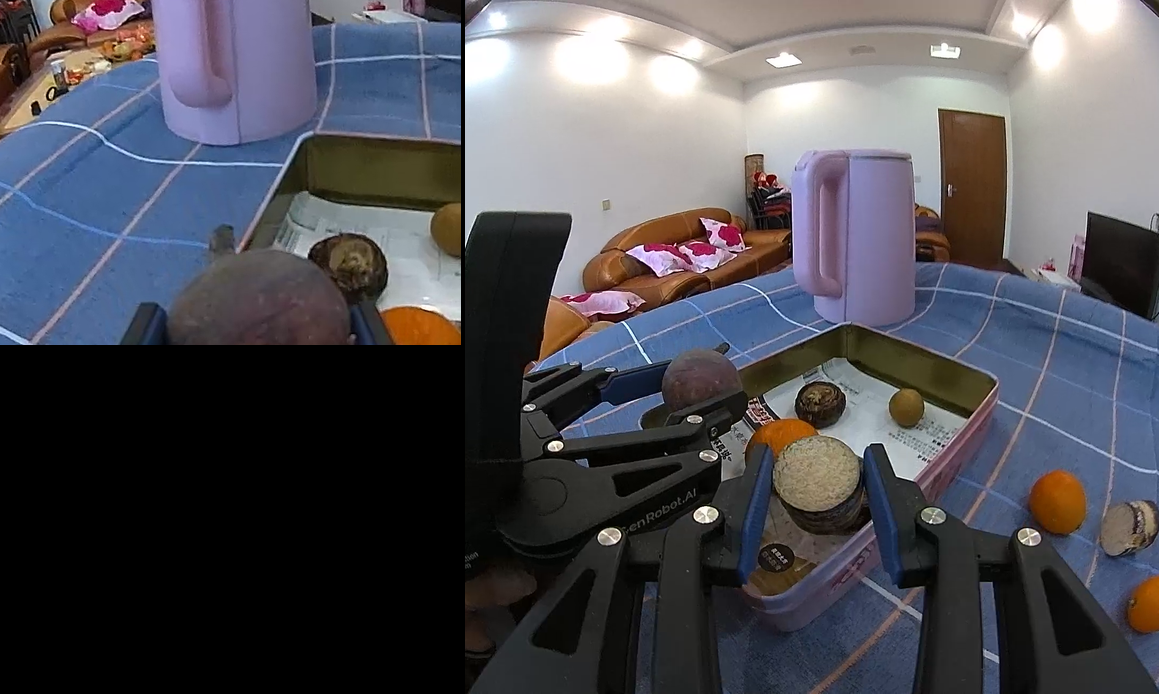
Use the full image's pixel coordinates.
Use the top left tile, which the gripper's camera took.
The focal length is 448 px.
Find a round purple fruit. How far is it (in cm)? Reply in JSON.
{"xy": [258, 331], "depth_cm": 9.6}
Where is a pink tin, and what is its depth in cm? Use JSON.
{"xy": [424, 148], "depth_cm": 23.0}
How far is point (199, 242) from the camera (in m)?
0.250
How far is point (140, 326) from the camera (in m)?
0.101
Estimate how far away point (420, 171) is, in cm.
24.0
